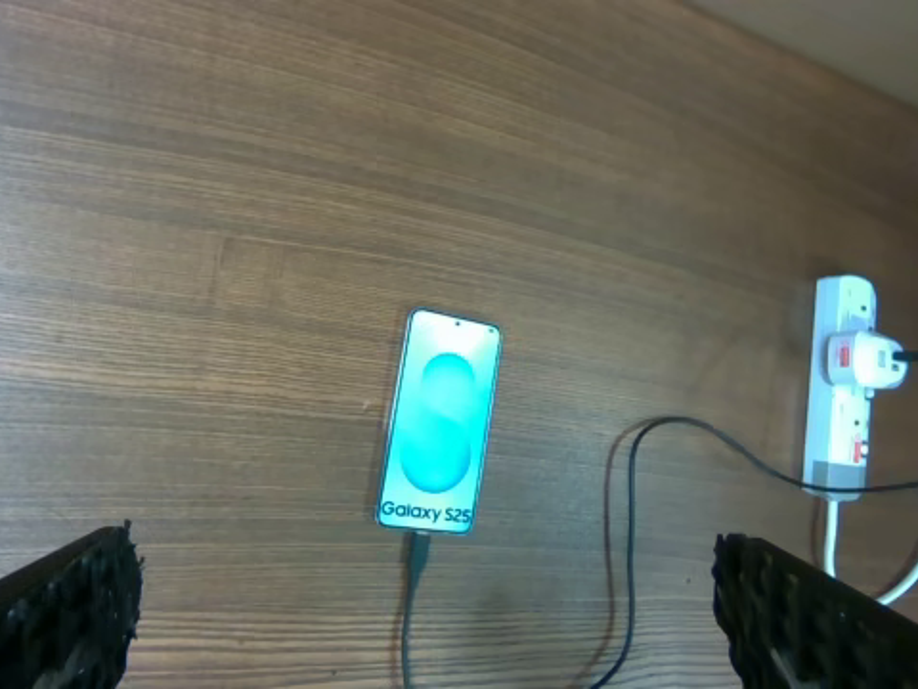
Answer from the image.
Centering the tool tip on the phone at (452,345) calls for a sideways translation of 0.3 in to the right.
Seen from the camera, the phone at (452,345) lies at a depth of 16.7 in.
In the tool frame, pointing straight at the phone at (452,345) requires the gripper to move down.
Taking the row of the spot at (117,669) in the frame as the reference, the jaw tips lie above it.
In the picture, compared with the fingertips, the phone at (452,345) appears higher.
